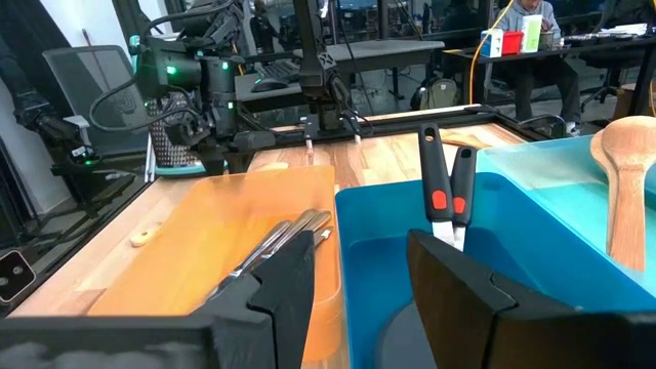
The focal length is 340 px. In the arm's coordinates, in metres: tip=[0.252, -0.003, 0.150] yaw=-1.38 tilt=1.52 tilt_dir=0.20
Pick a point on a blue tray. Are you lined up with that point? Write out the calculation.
Blue tray: pixel (523, 242)
Going straight down, the gripper lands: below the image
Error right in the image ≈ 0.156 m
Error up in the image ≈ 0.182 m
Image right, in the arm's axes = (cos(yaw), sin(yaw)) = (cos(-1.38), sin(-1.38)) = (0.190, -0.982)
Image up, in the arm's axes = (-sin(yaw), cos(yaw)) = (0.982, 0.190)
Move = error right × image right + error up × image up = 0.156 × (0.190, -0.982) + 0.182 × (0.982, 0.190) = (0.208, -0.119) m
Goal = tip + move = (0.252, -0.003) + (0.208, -0.119) = (0.460, -0.122) m
Distance to move = √(0.208² + (-0.119)²) = 0.240 m
Lined up (within 0.02 m)? 0.240 ≥ 0.02, so no
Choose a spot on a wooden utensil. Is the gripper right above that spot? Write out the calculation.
Wooden utensil: pixel (629, 133)
Going straight down, the gripper lands: below the image
Error right in the image ≈ 0.299 m
Error up in the image ≈ 0.256 m
Image right, in the arm's axes = (cos(yaw), sin(yaw)) = (cos(-1.38), sin(-1.38)) = (0.190, -0.982)
Image up, in the arm's axes = (-sin(yaw), cos(yaw)) = (0.982, 0.190)
Move = error right × image right + error up × image up = 0.299 × (0.190, -0.982) + 0.256 × (0.982, 0.190) = (0.308, -0.245) m
Goal = tip + move = (0.252, -0.003) + (0.308, -0.245) = (0.560, -0.248) m
Distance to move = √(0.308² + (-0.245)²) = 0.394 m
Lined up (within 0.02 m)? 0.394 ≥ 0.02, so no
